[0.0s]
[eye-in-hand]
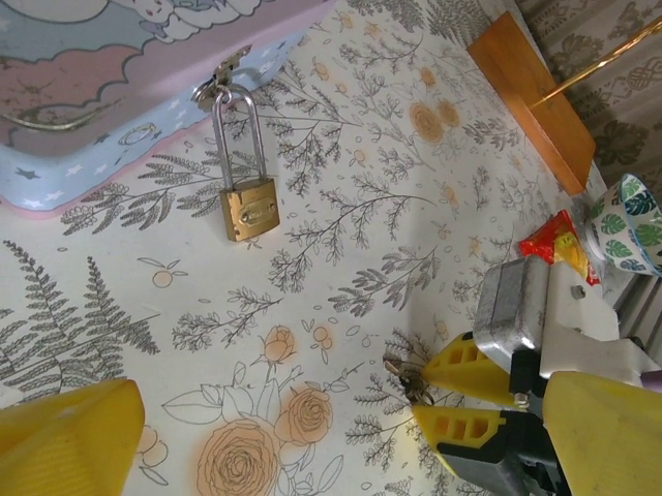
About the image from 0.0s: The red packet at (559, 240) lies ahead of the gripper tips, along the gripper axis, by 280 millimetres.
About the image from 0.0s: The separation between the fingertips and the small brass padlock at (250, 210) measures 126 millimetres.
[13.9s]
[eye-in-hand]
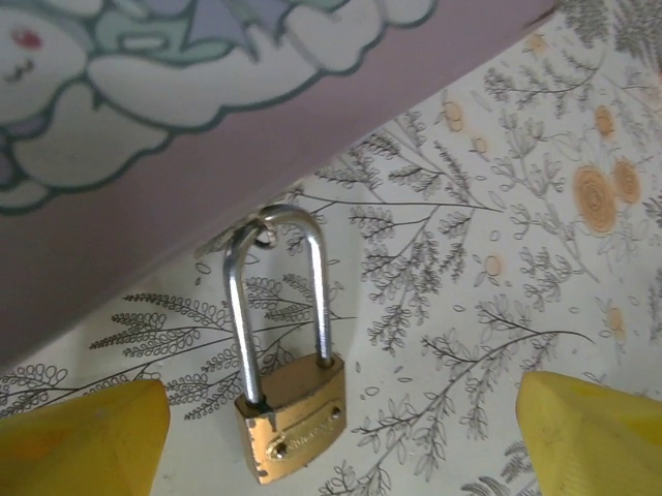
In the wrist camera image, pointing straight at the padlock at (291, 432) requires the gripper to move down.
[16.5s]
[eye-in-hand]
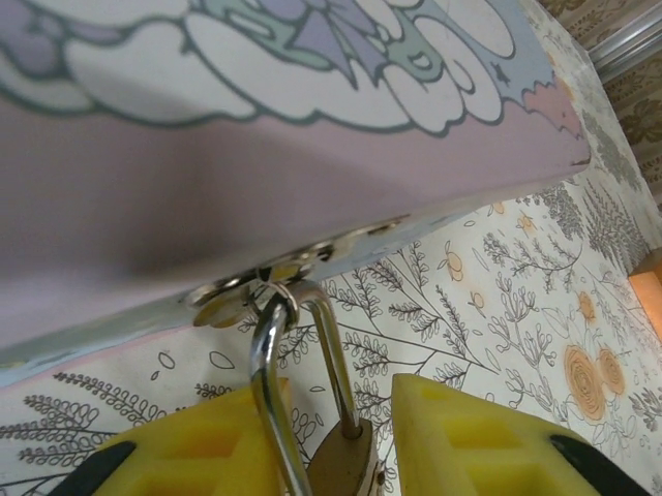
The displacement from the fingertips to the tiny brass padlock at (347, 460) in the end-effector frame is 1 millimetre right, 14 millimetres down and 7 millimetres back.
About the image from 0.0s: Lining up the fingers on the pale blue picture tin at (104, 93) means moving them 69 millimetres left and 62 millimetres up.
